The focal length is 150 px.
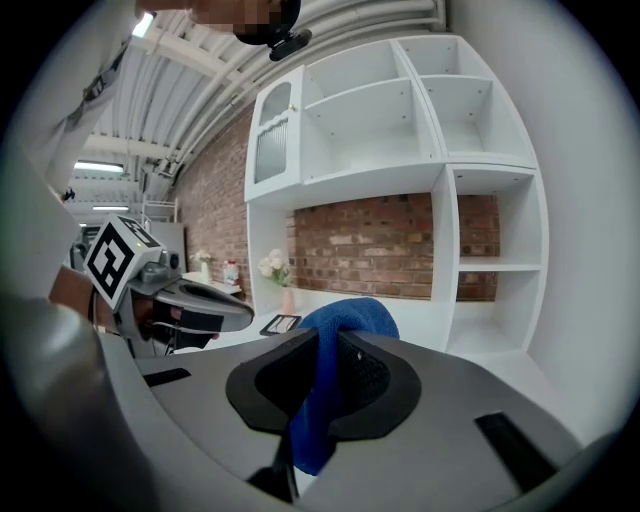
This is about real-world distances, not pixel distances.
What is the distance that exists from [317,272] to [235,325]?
2.212 feet

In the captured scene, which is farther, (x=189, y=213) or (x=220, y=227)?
(x=189, y=213)

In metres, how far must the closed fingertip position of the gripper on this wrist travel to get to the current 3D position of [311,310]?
0.625

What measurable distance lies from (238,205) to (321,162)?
2.979 ft

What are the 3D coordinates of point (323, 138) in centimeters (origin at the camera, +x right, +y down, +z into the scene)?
(-1.2, -49.5, 55.0)

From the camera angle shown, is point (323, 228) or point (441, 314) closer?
point (441, 314)

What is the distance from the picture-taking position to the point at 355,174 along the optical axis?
379mm

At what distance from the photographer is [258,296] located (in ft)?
2.048

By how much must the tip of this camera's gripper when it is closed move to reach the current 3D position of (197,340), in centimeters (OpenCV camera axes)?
(-14.3, 4.7, 2.4)

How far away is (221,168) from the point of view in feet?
4.103

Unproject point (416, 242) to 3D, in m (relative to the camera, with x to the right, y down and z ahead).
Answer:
(0.380, -0.052, 0.583)

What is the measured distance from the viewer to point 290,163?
0.442 meters

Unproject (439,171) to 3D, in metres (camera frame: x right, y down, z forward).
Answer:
(0.302, -0.223, 0.318)

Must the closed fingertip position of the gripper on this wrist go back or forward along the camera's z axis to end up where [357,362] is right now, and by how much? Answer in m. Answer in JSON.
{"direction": "back", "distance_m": 0.030}

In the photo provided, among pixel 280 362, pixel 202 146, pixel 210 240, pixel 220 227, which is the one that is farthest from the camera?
pixel 202 146

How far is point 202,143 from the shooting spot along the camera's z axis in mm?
1463

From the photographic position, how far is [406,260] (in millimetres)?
608

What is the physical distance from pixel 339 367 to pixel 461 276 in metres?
0.682

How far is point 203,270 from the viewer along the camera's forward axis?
1.313 m

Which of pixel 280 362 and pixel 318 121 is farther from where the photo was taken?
pixel 318 121

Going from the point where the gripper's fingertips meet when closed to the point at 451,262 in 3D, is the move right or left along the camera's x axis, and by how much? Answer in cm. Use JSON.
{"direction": "right", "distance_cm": 30.7}

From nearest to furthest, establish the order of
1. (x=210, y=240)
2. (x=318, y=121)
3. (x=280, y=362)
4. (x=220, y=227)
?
(x=280, y=362)
(x=318, y=121)
(x=220, y=227)
(x=210, y=240)

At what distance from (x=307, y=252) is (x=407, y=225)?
1.706 ft

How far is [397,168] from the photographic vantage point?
1.092 ft

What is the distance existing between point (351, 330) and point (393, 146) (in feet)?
2.297

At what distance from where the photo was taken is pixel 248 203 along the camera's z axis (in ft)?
1.892

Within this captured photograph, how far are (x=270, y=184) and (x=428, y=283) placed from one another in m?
0.741
